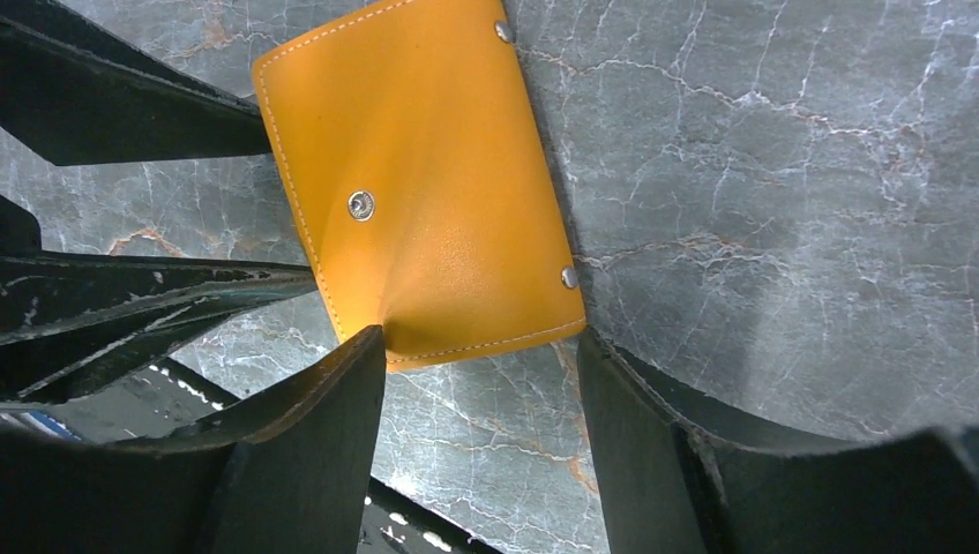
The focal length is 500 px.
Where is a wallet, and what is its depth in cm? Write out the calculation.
Pixel: (393, 91)
Opposite edges: (294, 218), (541, 150)
Size in the image = √((541 − 294)² + (218 − 150)²) = 256 px
Actual size ≈ 7.8 cm
Depth = focal length × actual size ÷ size in the image = 500 × 7.8 ÷ 256 = 15.2 cm
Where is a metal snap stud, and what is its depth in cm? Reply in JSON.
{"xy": [361, 201], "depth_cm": 14.7}
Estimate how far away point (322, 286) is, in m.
0.15
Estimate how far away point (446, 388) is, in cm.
17.2
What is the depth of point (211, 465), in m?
0.06
